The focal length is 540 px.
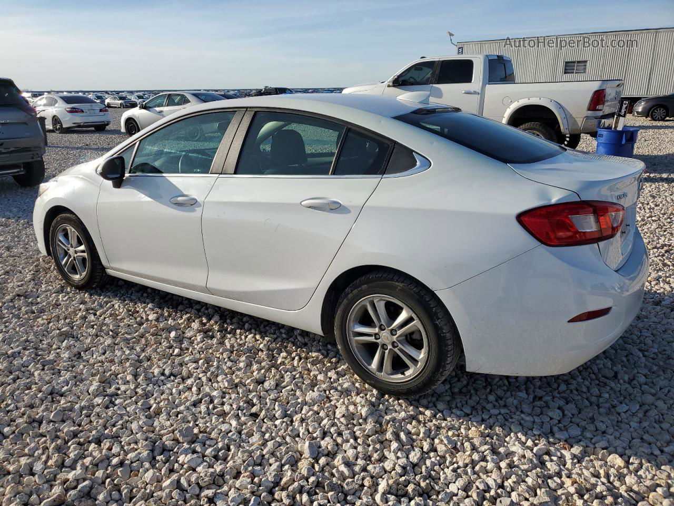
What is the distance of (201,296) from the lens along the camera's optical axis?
370cm

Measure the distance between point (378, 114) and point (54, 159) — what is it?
1291cm

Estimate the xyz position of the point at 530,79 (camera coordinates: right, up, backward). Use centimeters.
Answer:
(1012, 908, -2805)

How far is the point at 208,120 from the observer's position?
371 cm

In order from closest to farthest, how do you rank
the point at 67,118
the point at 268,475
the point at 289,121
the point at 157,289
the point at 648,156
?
1. the point at 268,475
2. the point at 289,121
3. the point at 157,289
4. the point at 648,156
5. the point at 67,118

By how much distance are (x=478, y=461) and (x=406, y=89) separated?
397 inches

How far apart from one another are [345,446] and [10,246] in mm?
5181

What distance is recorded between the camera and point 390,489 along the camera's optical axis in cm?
238

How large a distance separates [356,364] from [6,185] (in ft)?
30.9

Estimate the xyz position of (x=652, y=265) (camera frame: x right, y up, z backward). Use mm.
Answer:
(2951, -121, -5020)

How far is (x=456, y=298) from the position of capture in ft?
8.44

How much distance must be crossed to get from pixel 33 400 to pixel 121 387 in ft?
1.54

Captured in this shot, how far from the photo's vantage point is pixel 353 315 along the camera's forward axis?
296 cm

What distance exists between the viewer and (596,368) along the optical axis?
3.31 m

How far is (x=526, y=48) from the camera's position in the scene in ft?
89.4

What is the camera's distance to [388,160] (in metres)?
2.88

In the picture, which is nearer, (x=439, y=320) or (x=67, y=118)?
(x=439, y=320)

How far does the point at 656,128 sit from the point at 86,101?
21169mm

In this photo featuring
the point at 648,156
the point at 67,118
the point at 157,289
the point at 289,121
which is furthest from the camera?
the point at 67,118

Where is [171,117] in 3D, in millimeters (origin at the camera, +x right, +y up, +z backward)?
(-1187, 975, -3855)

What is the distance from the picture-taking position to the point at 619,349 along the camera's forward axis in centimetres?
352

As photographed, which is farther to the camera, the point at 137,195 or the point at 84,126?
the point at 84,126

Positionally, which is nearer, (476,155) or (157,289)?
(476,155)
